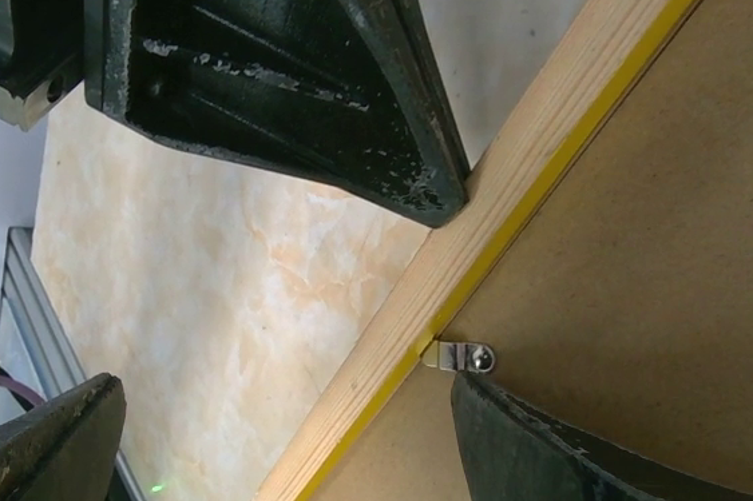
Which way, and how far, should the hand shift sideways to be centered on the plain brown backing board seen at column 701, row 219? Give it in centimeters. A rough figure will do. Answer: 8 cm right
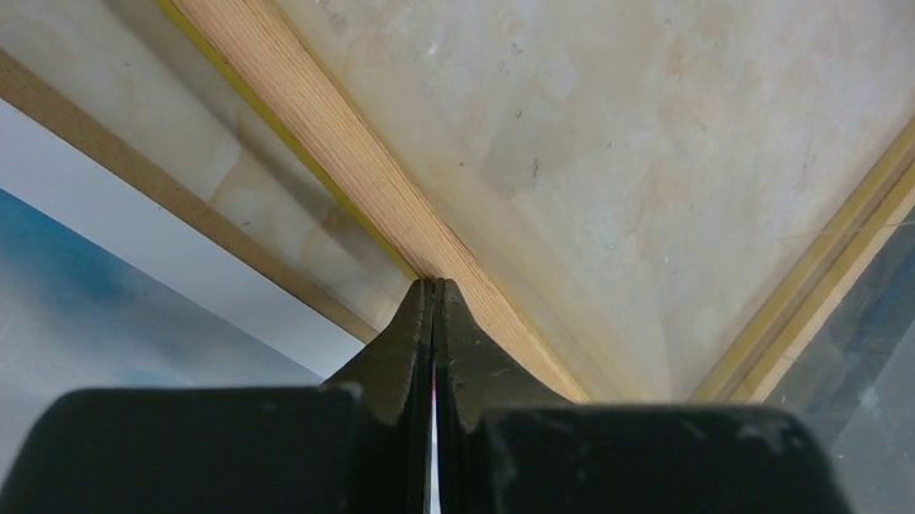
Which way, and how far, should the hand shift sideways to be centered on the matt brown fibreboard backing seen at column 79, row 128? Give it in centimeters. A rough figure will do. Answer: 8 cm left
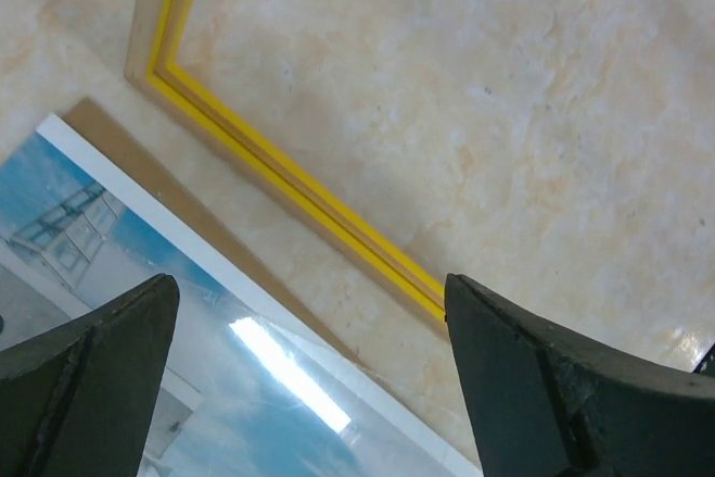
Which way, and how far, should the hand shift sideways to be centered on the brown backing board seen at column 126, row 139? Give it in centimeters. A rough figure will do. Answer: 12 cm left
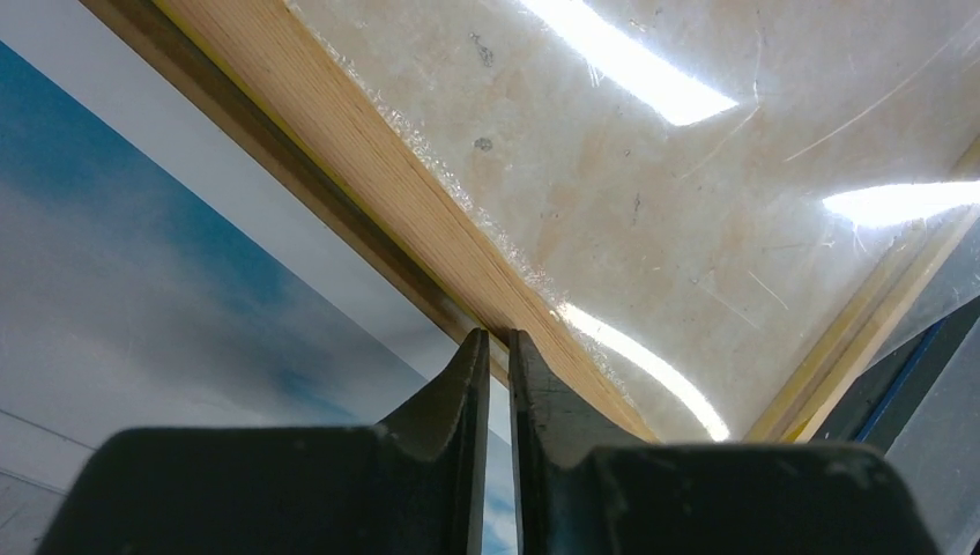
Which way, and how far, should the hand shift sideways to be centered on the glossy sheet seen at column 647, row 174? Give it in centimeters. A rough figure will do. Answer: 6 cm right
